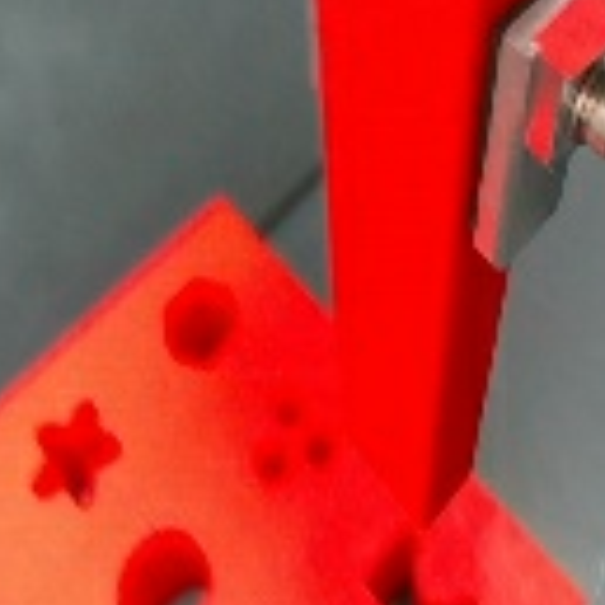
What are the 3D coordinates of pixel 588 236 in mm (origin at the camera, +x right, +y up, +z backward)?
(166, 29, -411)

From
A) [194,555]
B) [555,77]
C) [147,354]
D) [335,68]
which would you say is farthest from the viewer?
[147,354]

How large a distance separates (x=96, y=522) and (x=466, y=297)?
0.210m

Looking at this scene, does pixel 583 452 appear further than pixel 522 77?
Yes

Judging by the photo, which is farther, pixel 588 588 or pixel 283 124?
pixel 283 124

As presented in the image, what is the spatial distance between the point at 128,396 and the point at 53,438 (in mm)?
36

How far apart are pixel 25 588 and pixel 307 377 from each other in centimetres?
13.1

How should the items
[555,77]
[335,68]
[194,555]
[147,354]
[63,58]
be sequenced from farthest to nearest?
[63,58]
[147,354]
[194,555]
[335,68]
[555,77]

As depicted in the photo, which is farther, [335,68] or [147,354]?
[147,354]

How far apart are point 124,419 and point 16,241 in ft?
0.322

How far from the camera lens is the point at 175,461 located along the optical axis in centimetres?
32.4

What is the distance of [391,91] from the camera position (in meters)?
0.135

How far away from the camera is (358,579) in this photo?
11.42 inches

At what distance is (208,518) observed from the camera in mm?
311

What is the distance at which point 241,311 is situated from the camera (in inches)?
13.97

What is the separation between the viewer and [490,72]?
11.5 centimetres

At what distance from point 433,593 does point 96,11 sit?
27.5 centimetres

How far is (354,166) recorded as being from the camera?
0.158 metres

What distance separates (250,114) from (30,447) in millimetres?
182

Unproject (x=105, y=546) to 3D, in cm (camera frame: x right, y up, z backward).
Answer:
(-8.0, -7.5, -31.1)

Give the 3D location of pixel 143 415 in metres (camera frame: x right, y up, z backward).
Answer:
(-0.070, -0.037, -0.336)

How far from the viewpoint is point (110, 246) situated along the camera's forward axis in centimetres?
39.8

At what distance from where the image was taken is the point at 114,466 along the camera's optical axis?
0.327m
